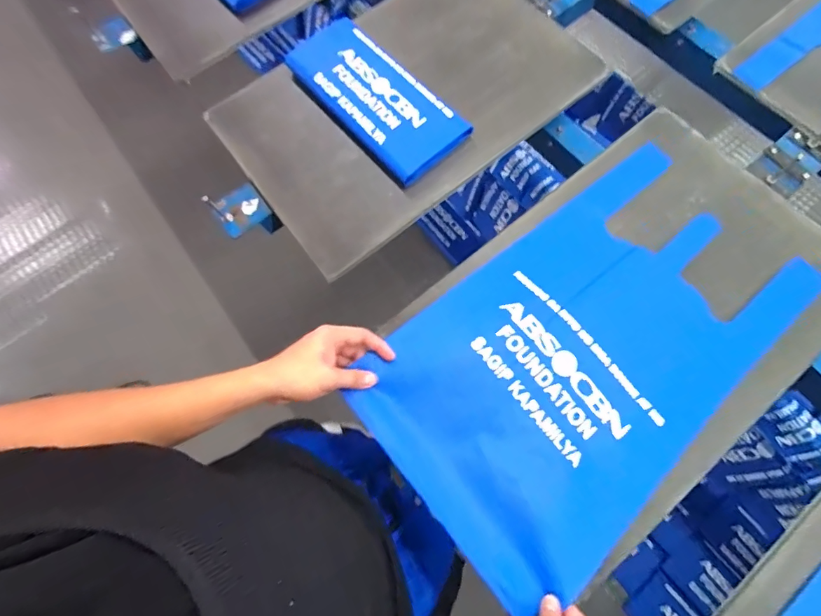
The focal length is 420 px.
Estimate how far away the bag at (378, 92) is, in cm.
69.9
